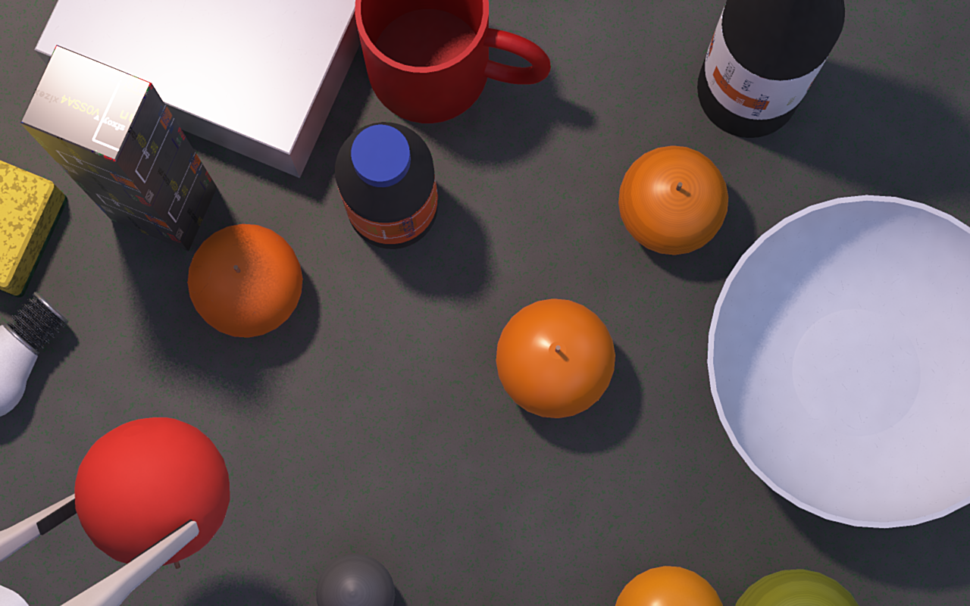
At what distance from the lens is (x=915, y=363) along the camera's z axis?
1046 mm

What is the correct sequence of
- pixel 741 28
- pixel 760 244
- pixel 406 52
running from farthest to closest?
1. pixel 406 52
2. pixel 760 244
3. pixel 741 28

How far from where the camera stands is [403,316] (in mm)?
1055

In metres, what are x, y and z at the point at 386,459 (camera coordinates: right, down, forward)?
(-0.055, 0.088, 1.041)

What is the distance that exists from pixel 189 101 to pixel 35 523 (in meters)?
0.257

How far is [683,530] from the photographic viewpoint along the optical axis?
40.72 inches

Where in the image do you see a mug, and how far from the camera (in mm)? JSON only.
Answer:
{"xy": [435, 45], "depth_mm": 1079}

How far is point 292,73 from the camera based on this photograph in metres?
1.022

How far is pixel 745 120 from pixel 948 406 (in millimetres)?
197

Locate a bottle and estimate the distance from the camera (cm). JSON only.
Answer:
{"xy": [387, 185], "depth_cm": 95.7}

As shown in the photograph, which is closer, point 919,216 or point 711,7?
point 919,216

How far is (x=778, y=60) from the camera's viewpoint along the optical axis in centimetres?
93.3

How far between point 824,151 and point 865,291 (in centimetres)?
8.5

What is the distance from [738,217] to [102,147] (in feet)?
1.263

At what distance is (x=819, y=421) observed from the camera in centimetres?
104.0

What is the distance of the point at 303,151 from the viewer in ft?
3.437

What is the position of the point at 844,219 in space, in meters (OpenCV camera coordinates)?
(0.199, -0.046, 1.026)

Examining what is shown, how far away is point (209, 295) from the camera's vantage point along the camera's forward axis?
1.005 m

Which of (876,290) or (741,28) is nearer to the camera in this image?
(741,28)
